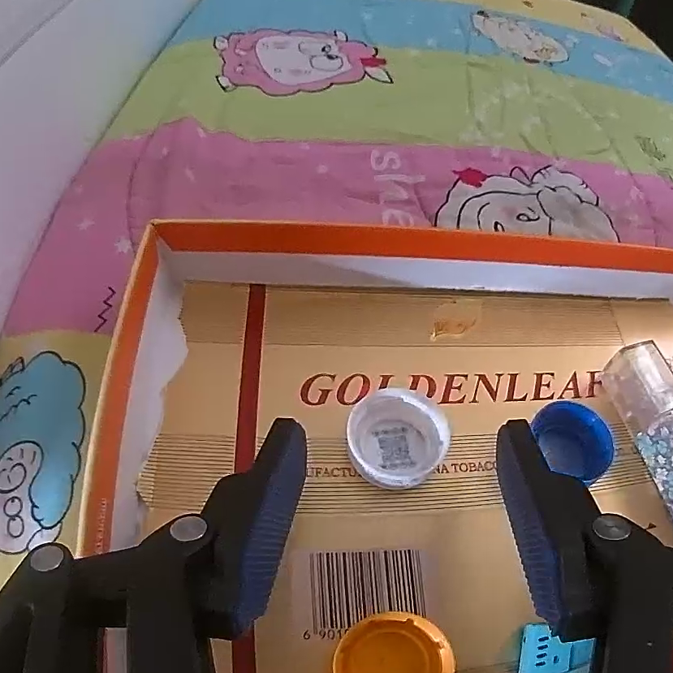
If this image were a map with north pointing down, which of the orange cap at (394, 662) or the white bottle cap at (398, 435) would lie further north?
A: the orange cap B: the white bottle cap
A
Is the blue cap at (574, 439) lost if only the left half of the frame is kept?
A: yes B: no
A
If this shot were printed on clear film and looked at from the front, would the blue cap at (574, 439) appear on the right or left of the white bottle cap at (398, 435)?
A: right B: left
A
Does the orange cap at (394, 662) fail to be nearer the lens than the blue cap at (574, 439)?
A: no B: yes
A
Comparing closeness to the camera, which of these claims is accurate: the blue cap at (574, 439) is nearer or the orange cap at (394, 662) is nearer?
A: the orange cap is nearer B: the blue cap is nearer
A
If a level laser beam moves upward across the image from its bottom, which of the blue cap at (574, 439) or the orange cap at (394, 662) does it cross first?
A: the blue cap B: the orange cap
B
